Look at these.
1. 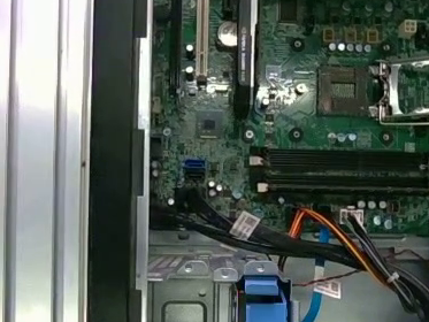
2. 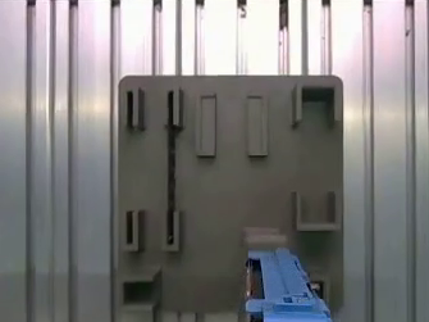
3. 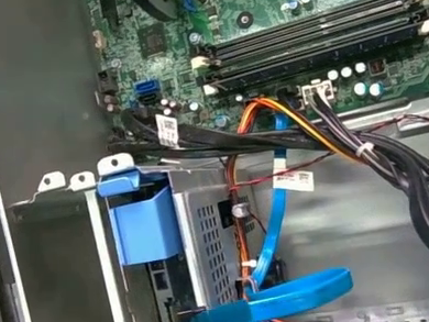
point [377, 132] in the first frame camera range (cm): 37.6
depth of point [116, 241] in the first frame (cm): 20.9
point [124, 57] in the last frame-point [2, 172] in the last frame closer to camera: point [2, 172] in the last frame
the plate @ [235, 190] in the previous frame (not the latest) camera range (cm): 46.9
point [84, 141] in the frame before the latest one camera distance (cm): 49.1
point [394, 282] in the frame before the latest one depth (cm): 46.4
